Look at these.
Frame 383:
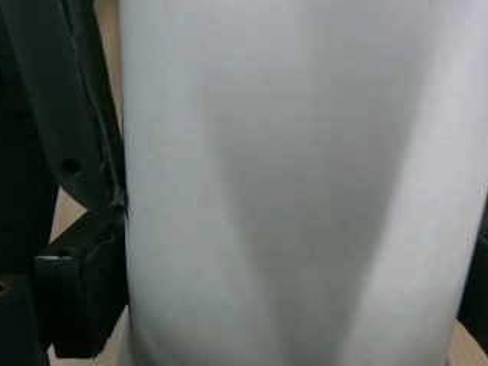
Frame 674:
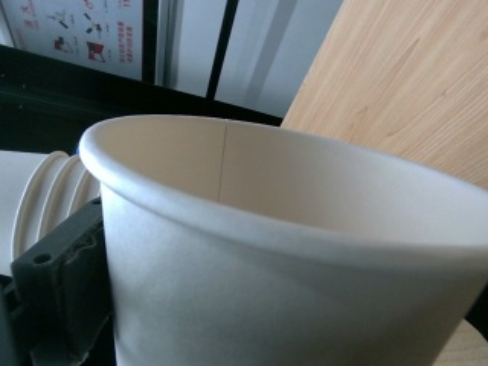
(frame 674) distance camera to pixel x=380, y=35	0.31 m
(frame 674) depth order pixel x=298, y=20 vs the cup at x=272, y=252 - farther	pixel x=298, y=20
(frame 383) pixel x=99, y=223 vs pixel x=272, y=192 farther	pixel x=99, y=223
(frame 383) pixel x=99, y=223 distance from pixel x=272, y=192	0.04 m
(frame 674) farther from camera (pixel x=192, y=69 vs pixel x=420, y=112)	pixel x=192, y=69
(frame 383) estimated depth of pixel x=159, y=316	0.06 m
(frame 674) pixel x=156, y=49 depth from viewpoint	1.65 m
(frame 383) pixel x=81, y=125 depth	0.05 m
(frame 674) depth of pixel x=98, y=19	1.55 m
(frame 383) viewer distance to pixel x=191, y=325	0.06 m
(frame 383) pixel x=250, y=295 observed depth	0.05 m
